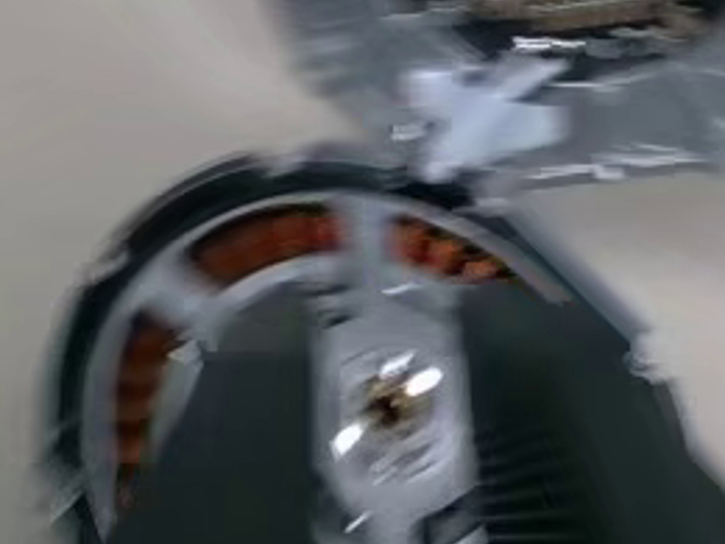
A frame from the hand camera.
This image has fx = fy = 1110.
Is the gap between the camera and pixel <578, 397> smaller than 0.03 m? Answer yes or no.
No.
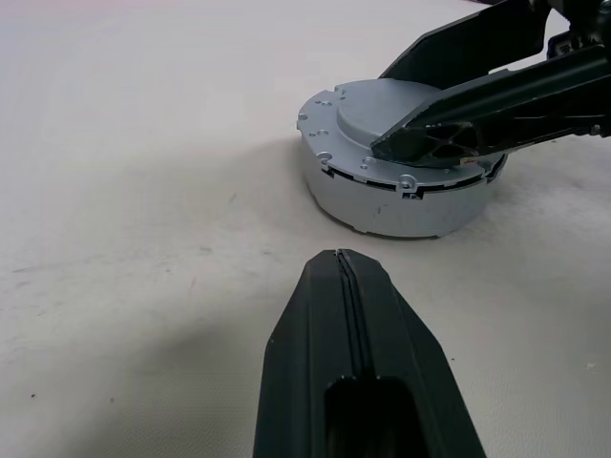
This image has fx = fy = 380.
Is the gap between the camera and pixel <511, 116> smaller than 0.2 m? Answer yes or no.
Yes.
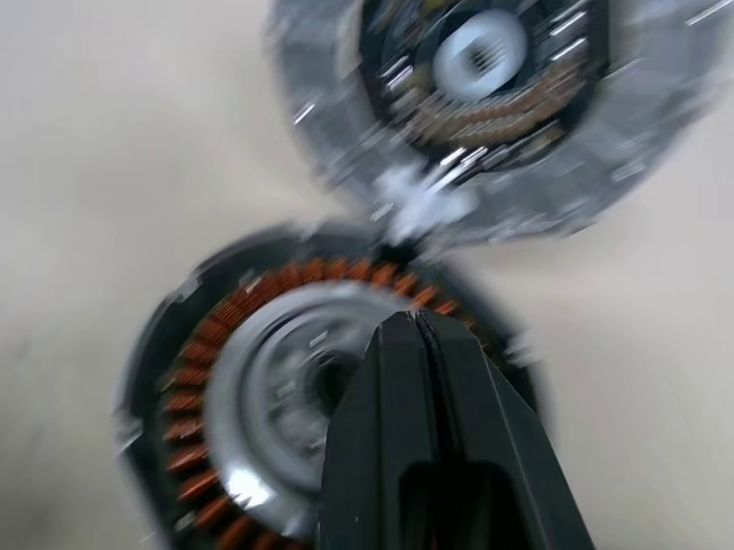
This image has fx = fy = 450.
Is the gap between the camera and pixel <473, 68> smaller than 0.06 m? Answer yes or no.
No.
